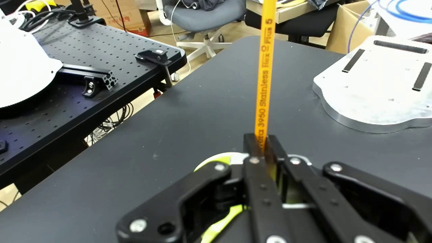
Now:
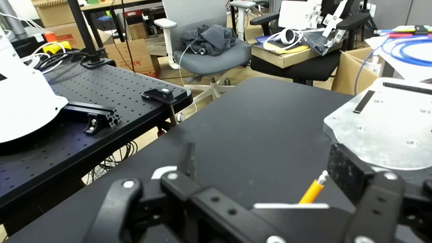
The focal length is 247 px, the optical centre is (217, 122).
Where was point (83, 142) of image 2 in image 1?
[83, 105]
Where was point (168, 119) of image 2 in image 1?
[163, 80]
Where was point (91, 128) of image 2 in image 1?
[89, 91]
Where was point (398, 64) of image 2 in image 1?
[392, 21]
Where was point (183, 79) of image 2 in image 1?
[175, 36]
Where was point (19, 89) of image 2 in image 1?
[13, 54]
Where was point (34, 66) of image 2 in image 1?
[20, 26]
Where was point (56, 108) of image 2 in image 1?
[51, 72]
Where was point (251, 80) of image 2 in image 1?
[245, 39]
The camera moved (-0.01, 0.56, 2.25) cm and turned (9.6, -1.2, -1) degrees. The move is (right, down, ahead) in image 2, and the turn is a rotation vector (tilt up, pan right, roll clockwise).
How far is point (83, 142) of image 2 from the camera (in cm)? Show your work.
Match in image 1: (83, 105)
Lens distortion: small
Without the rotation = (83, 105) rotated by (-9.6, 1.2, 1) degrees = (89, 144)
Disparity in x = 89 − 83 = 6 px, too small to triangulate
Depth ≈ 46.7 cm
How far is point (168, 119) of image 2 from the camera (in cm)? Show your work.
Match in image 1: (163, 80)
Lens distortion: small
Without the rotation = (163, 80) rotated by (-9.6, 1.2, 1) degrees = (170, 121)
Disparity in x = 170 − 168 = 2 px, too small to triangulate
Depth ≈ 57.5 cm
